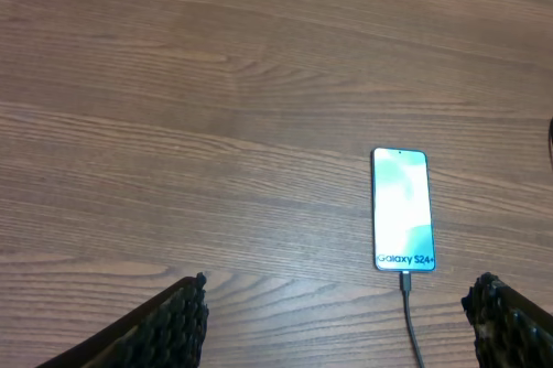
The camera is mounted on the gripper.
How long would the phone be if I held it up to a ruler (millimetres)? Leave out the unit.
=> 158
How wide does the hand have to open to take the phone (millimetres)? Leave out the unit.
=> 75
